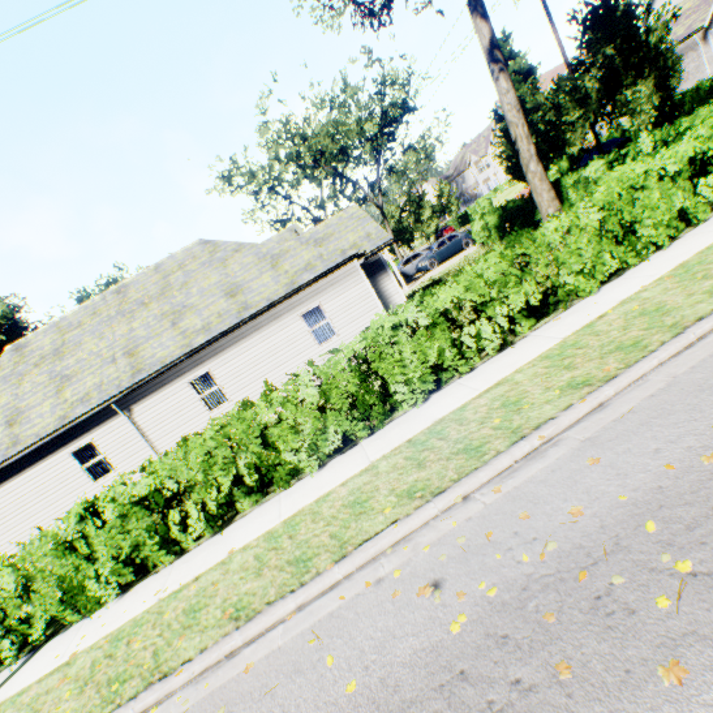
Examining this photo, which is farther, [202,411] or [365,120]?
[365,120]

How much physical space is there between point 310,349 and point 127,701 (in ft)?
42.5

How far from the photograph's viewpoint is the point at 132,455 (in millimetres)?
16330

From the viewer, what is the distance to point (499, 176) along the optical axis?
7437cm

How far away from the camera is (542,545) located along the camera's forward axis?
3652mm

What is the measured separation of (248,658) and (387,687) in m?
1.96

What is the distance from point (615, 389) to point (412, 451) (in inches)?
116

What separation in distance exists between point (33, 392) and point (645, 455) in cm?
2068

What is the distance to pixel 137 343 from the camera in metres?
17.2

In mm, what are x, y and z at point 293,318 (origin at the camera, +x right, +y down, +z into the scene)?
(-2450, -1460, 16719)

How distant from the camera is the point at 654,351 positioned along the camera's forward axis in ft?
17.3

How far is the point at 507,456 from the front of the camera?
4.96 meters

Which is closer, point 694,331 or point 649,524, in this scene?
point 649,524

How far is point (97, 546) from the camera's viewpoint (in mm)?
7290

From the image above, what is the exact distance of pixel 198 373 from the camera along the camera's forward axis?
53.7ft

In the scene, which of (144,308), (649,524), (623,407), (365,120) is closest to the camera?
(649,524)

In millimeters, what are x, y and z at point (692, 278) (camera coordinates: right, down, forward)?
(5448, -1256, 6581)

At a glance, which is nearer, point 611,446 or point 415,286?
point 611,446

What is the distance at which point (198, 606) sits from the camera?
574 cm

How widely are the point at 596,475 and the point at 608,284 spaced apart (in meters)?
5.79

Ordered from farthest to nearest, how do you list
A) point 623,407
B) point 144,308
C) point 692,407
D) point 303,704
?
point 144,308 → point 623,407 → point 692,407 → point 303,704

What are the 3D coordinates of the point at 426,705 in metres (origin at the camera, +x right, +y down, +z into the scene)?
(0.52, 2.57, 2.94)

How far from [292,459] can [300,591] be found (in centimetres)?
306
